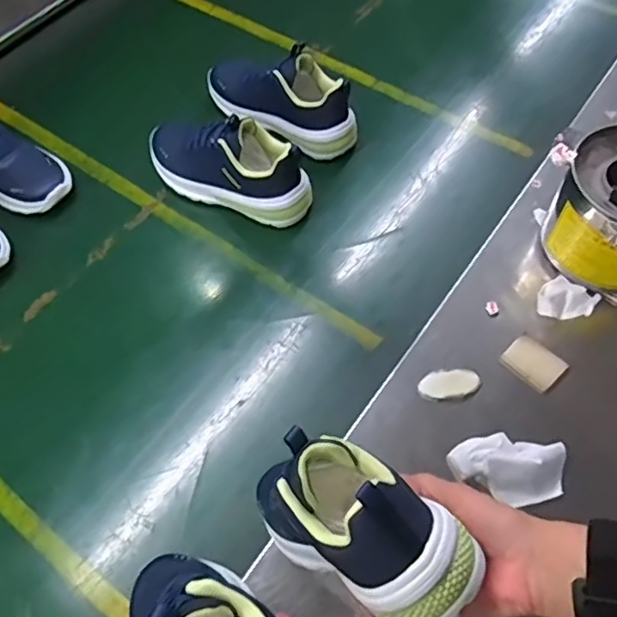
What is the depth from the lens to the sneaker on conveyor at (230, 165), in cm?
71.1
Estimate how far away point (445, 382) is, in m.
0.589
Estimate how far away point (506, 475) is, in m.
0.522
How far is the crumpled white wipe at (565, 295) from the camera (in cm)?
62.9
